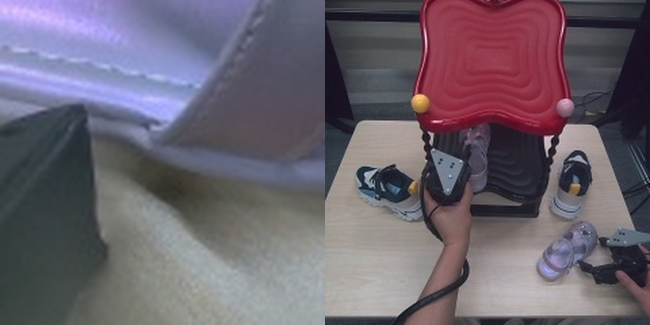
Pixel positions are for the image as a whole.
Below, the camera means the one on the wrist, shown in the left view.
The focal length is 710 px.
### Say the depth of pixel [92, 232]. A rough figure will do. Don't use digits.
ten centimetres

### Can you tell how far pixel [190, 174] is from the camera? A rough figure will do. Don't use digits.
eleven centimetres

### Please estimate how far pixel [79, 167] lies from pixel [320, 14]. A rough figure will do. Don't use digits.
three centimetres

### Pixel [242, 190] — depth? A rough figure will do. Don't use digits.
eleven centimetres

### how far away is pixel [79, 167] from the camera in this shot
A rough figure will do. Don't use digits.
nine centimetres

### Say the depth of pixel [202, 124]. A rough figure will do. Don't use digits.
nine centimetres

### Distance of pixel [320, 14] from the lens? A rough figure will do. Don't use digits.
seven centimetres

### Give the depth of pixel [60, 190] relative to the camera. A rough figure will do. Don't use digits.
eight centimetres

